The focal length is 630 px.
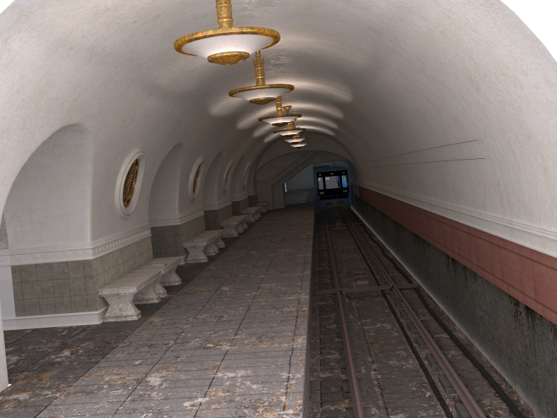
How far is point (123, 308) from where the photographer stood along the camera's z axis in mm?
9473

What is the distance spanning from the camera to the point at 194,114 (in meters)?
13.0

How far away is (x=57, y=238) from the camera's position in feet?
30.6

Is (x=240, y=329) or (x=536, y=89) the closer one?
(x=536, y=89)

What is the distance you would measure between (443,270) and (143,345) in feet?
22.0

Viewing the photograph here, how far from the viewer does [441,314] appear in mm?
12501

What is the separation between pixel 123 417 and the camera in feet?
18.0

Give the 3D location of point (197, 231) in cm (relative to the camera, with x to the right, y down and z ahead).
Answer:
(-225, 61, 1745)

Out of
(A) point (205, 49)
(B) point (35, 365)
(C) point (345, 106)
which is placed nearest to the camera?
(A) point (205, 49)

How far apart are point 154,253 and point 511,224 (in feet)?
32.7

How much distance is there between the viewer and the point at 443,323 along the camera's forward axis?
11.5m

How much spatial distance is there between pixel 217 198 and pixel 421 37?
15164 millimetres

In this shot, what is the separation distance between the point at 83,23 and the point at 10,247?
4730 mm

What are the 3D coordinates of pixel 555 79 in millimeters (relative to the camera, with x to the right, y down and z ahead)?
(2059, -969, 4761)

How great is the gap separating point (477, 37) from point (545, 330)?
129 inches

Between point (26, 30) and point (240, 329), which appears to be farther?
point (240, 329)

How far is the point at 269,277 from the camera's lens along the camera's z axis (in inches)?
485

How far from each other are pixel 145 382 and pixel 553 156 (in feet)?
14.5

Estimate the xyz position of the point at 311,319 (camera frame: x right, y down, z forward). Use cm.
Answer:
(51, 176, 1012)

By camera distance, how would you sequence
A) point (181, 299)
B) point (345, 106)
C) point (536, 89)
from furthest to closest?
1. point (345, 106)
2. point (181, 299)
3. point (536, 89)

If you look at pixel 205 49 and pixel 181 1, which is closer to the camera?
pixel 205 49

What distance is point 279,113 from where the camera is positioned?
1427 cm

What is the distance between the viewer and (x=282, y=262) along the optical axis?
46.6 ft
